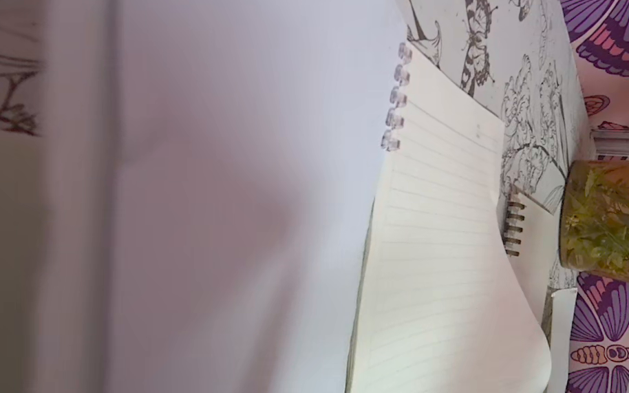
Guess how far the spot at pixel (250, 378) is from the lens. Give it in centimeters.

16.4

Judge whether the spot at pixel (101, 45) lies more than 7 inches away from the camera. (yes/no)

no

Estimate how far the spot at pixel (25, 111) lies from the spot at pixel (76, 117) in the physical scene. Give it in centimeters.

1.0

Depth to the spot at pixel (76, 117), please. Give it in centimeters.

11.4

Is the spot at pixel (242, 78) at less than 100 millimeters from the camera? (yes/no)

no

